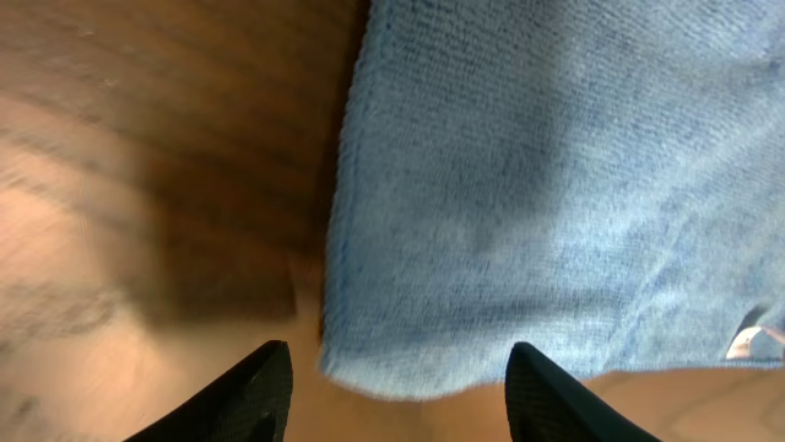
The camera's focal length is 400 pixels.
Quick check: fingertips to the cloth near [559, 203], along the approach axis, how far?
Looks like 0.049 m.
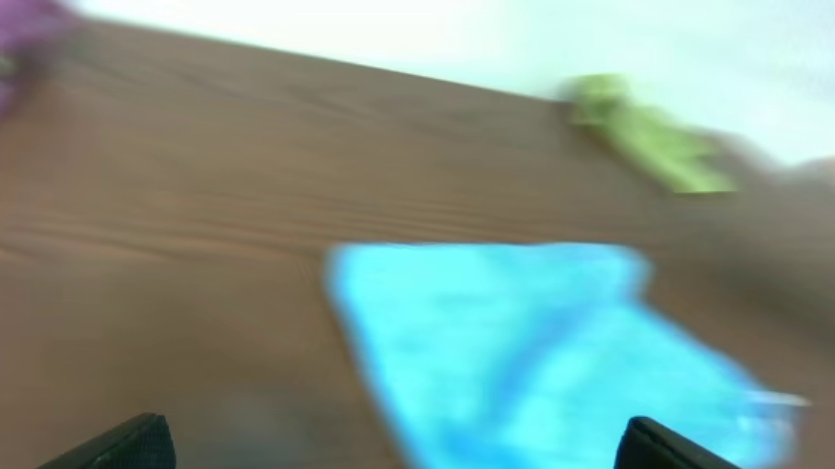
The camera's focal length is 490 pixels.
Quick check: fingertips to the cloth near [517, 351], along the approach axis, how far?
Looks like 0.205 m.
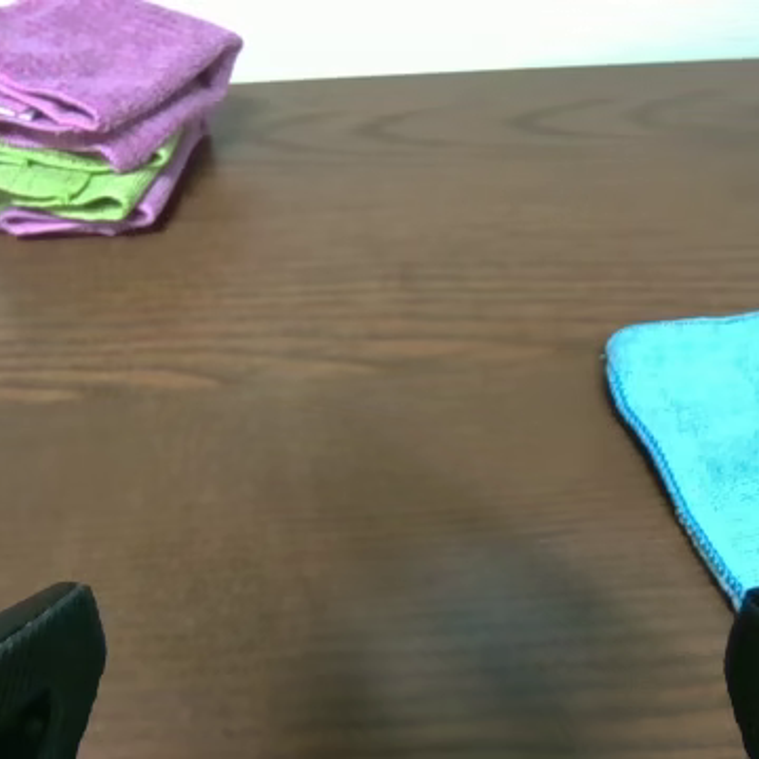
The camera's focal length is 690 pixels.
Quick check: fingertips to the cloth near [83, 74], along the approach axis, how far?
Looks like 0.339 m.
